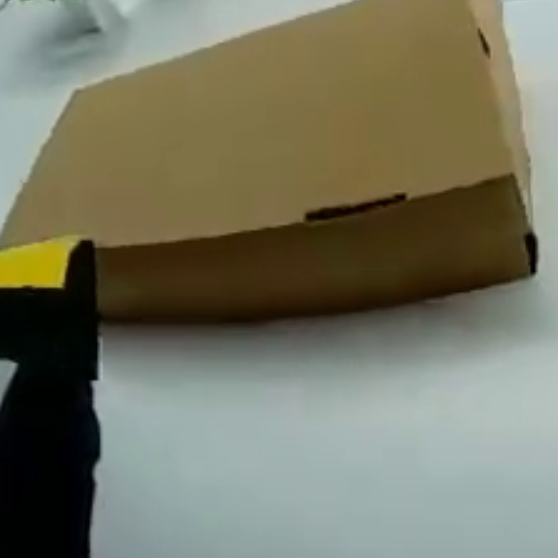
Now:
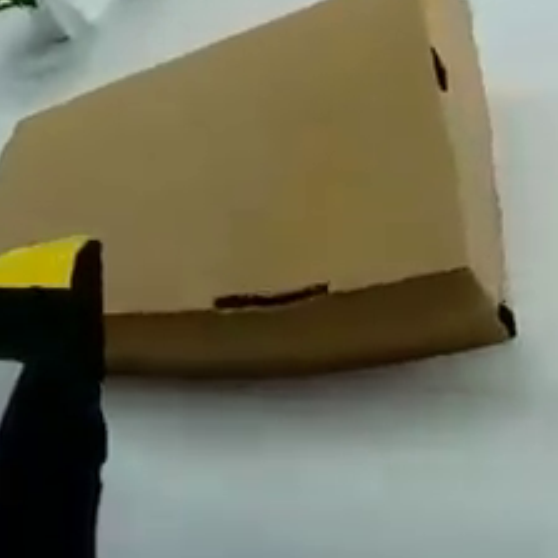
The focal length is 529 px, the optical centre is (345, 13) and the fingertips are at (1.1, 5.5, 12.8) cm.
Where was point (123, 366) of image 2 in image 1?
[158, 314]
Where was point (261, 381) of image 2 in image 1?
[292, 322]
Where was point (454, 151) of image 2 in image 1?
[498, 105]
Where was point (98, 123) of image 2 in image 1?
[152, 97]
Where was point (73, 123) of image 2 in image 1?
[128, 95]
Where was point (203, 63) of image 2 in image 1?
[253, 45]
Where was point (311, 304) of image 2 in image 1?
[366, 218]
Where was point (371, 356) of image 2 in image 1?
[398, 293]
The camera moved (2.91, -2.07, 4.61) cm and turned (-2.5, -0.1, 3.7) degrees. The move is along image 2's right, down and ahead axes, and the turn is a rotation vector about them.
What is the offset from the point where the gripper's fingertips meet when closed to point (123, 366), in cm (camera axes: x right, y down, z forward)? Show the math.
Match in image 1: (158, 314)
Lens distortion: too large to triangulate
Estimated depth ≈ 21.1 cm
Right of the camera ≈ -11.5 cm
Down from the camera ≈ 18.3 cm
Offset = (right, down, depth) − fingertips = (-11.5, 18.3, 21.1) − (1.1, 5.5, 12.8) = (-12.6, 12.8, 8.3) cm
Between the fingers? no
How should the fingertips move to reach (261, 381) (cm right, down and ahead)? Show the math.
Match in image 1: (292, 322)
Lens distortion: too large to triangulate
Estimated depth ≈ 20.3 cm
Right of the camera ≈ -3.9 cm
Down from the camera ≈ 17.4 cm
Offset = (right, down, depth) − fingertips = (-3.9, 17.4, 20.3) − (1.1, 5.5, 12.8) = (-5.0, 11.9, 7.5) cm
Between the fingers? no
